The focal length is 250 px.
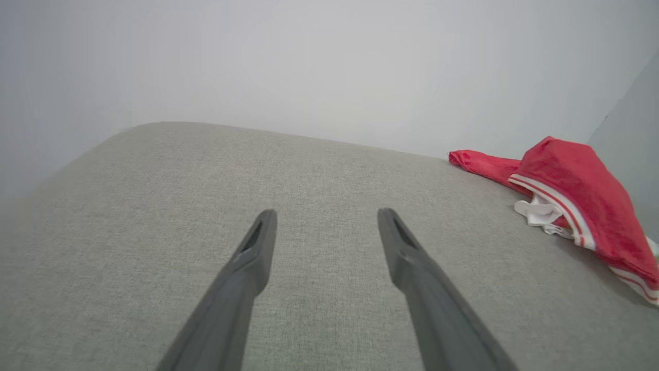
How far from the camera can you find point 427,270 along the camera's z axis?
72mm

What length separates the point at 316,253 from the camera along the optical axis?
22.7 centimetres

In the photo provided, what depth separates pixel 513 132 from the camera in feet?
2.028

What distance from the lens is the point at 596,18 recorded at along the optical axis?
0.487 meters

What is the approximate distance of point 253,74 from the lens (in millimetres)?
528

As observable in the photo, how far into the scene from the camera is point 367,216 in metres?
0.276

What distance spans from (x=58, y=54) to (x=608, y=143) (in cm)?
139.2

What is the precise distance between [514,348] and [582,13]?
2.200 ft

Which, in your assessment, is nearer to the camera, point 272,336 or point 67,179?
point 272,336

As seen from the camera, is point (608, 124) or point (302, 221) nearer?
point (302, 221)

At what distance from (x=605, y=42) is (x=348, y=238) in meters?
0.735

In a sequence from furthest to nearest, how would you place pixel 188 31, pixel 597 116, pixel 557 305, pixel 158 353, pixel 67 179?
1. pixel 597 116
2. pixel 188 31
3. pixel 67 179
4. pixel 557 305
5. pixel 158 353

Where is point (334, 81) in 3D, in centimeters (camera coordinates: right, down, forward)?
(1.5, -20.7, 54.0)

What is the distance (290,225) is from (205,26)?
1.473 feet

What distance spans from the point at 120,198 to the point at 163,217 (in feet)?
0.206

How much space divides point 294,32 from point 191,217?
0.403m

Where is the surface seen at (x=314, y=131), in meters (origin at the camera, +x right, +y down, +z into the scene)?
(-0.029, -0.111, 0.598)

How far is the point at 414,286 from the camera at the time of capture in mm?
72

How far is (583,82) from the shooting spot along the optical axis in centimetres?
55.7

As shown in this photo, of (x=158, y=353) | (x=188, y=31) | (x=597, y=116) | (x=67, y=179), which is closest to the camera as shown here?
(x=158, y=353)

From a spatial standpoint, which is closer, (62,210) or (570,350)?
(570,350)

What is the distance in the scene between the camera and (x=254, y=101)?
557 millimetres

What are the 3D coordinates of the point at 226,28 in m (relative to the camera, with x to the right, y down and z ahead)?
(-0.191, -0.285, 0.478)
